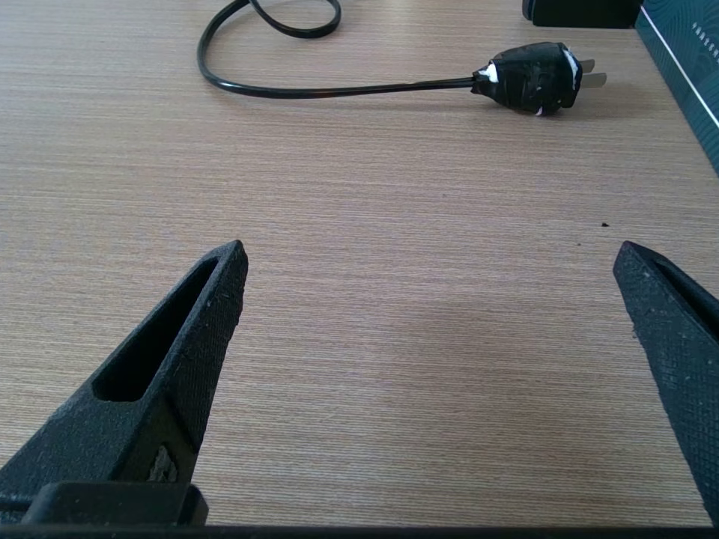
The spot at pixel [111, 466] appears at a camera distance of 6.4cm.
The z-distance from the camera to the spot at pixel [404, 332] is 14.5cm.
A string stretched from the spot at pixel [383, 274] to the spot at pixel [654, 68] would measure 19.9cm.
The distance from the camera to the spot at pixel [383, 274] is 16.1cm.
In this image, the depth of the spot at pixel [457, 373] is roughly 13.5cm.
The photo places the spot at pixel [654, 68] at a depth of 24.2cm.
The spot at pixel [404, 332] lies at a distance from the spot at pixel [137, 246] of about 9.9cm.
